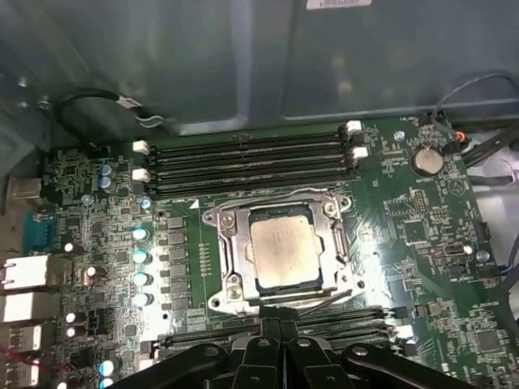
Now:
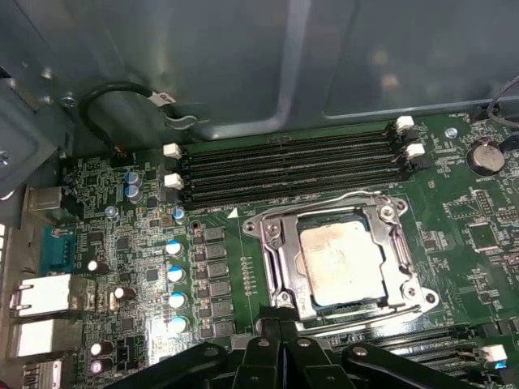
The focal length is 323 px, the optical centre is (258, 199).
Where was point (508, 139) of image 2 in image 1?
[449, 144]
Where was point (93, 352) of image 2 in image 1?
[68, 320]
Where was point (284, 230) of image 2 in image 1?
[237, 221]
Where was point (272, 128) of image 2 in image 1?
[234, 127]
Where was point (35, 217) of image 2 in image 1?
[18, 204]
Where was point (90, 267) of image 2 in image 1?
[66, 249]
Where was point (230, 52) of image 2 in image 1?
[186, 65]
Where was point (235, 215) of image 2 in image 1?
[197, 205]
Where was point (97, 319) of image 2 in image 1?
[73, 293]
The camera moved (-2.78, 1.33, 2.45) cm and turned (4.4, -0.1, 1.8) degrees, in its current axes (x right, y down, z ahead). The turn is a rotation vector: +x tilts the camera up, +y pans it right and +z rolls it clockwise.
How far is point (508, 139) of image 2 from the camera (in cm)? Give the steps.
Same point in image 1: (449, 144)
Lens distortion: small
Corrected for the turn = (449, 144) rotated by (-4.4, 0.1, -1.8) degrees = (446, 163)
Shift in x = 446 - 508 = -62 px
Pixels from centre = 446 - 258 = 188 px
Depth = (focal length × move right - pixels from centre × move ahead) / shift = (323 × (-2.78) - 188 × 2.45) / (-62) = (-897.94 - 460.6) / (-62) = -1358.54 / (-62) = 21.9 cm
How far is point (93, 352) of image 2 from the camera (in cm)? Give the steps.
Same point in image 1: (68, 320)
Lens distortion: small
Corrected for the turn = (68, 320) rotated by (-4.4, 0.1, -1.8) degrees = (67, 355)
Shift in x = 67 - 93 = -26 px
Pixels from centre = 67 - 258 = -191 px
Depth = (focal length × move right - pixels from centre × move ahead) / shift = (323 × (-2.78) - (-191) × 2.45) / (-26) = (-897.94 - (-467.95)) / (-26) = -429.99 / (-26) = 16.5 cm
